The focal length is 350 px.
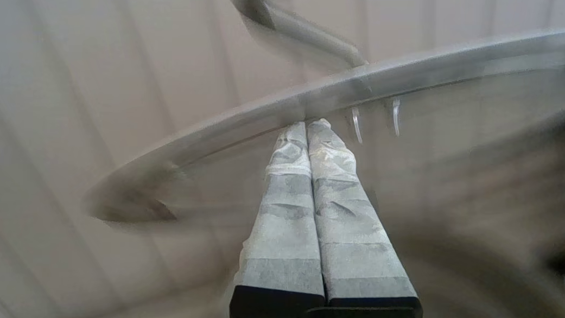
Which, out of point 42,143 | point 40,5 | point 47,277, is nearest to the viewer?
point 40,5

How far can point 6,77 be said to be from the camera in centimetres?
30.7

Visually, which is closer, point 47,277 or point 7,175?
point 7,175

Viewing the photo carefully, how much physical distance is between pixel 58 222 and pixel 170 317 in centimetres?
18.7

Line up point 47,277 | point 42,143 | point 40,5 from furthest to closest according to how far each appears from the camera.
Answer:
point 47,277, point 42,143, point 40,5

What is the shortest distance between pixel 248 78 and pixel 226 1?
0.249ft

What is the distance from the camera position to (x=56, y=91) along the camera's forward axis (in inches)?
12.70

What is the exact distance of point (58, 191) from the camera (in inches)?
14.62

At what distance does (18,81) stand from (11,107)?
2.8cm

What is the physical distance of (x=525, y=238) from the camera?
1.540 ft

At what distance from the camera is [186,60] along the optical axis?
0.335 meters

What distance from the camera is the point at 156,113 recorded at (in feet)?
1.162

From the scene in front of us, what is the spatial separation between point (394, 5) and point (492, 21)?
0.401 ft

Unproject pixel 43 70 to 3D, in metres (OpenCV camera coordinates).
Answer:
(-0.216, -0.080, 0.311)

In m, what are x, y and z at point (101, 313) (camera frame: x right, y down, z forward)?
(-0.244, 0.208, 0.469)

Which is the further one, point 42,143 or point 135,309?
point 135,309

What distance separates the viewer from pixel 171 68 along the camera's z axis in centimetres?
33.6

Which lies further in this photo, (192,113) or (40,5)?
(192,113)

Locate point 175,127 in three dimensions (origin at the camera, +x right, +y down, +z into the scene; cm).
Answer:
(-11.3, -3.3, 36.8)

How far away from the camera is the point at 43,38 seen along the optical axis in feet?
0.982

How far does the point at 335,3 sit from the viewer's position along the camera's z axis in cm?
34.2

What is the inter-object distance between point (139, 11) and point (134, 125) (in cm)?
11.1

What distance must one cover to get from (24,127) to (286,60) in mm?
263
